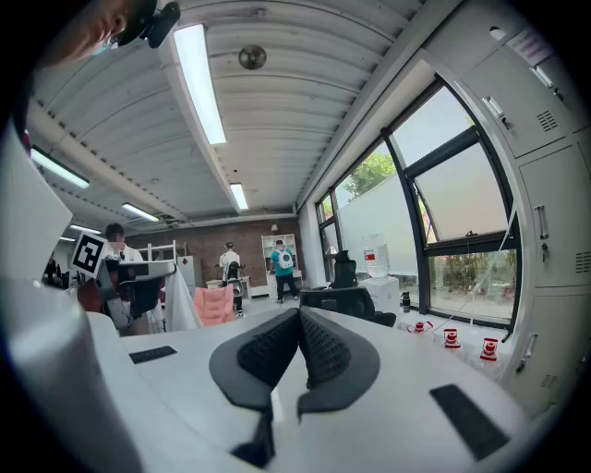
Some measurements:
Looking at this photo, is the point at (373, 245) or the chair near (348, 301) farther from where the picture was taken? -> That would be the point at (373, 245).
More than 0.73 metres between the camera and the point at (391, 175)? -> Yes.
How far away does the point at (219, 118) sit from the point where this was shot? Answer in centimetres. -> Approximately 103.3 centimetres.
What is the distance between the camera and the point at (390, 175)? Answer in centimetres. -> The point at (390, 175) sits about 163.9 centimetres away.
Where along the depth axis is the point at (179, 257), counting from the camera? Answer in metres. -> Roughly 3.718 metres.
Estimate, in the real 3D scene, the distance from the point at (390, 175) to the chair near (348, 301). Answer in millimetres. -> They're about 1900 millimetres apart.
